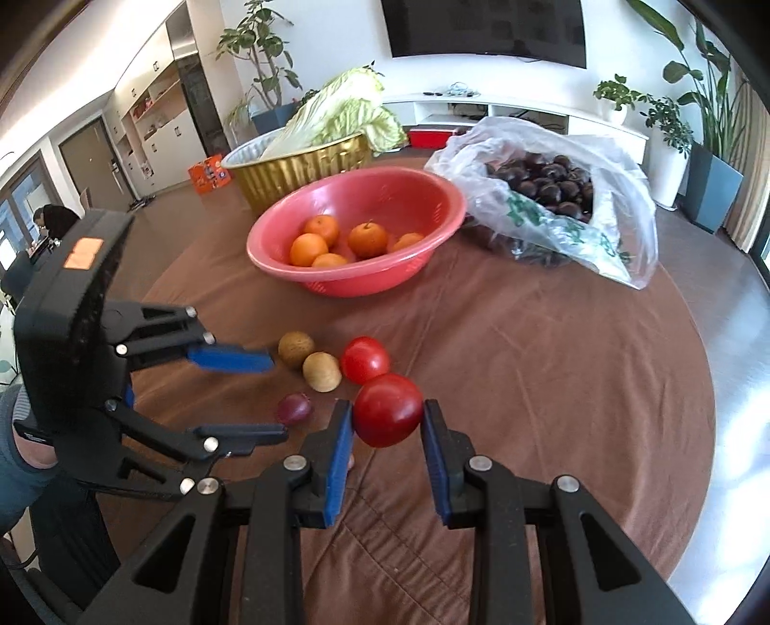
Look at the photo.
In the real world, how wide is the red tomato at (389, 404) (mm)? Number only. 31
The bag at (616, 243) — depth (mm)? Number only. 223
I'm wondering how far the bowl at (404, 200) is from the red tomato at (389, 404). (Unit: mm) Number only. 249
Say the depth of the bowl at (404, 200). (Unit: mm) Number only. 291
